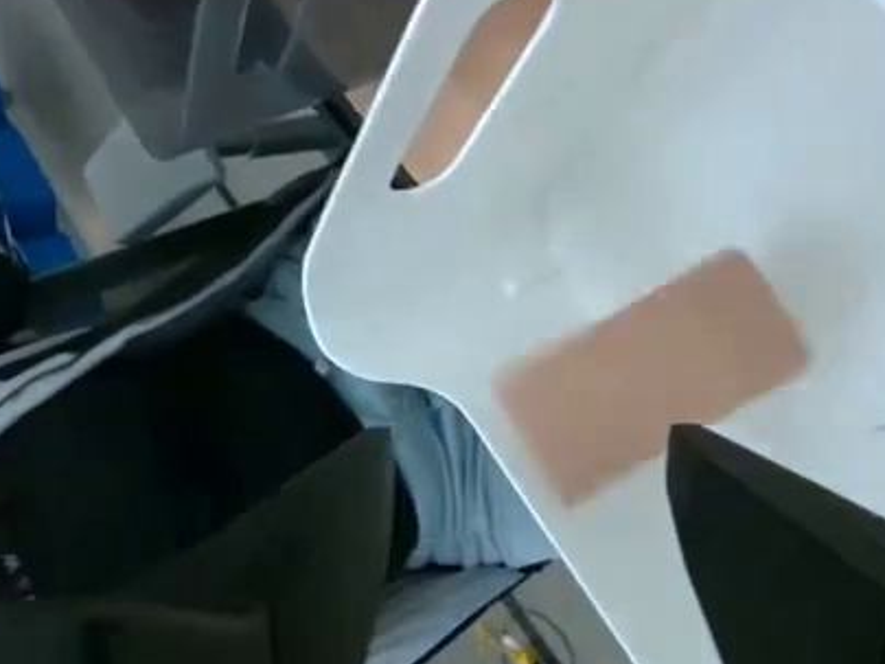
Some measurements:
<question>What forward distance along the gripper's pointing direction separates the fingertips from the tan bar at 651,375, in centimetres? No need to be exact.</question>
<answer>Approximately 6 centimetres</answer>
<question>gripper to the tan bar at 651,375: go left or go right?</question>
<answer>Right</answer>
